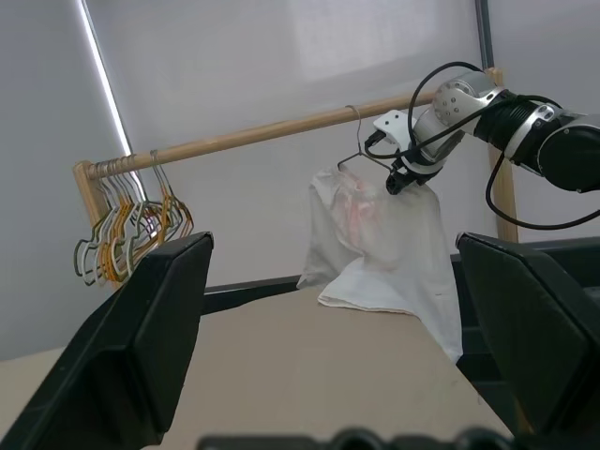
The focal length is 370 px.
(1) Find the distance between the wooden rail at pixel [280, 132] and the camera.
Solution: 27.3 inches.
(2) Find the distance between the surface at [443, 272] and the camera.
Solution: 23.3 inches.
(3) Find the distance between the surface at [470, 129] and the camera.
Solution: 16.7 inches.
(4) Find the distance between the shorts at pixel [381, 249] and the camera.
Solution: 27.0 inches.
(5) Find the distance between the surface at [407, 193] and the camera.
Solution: 24.3 inches.
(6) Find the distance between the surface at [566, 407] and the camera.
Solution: 2.5 inches.
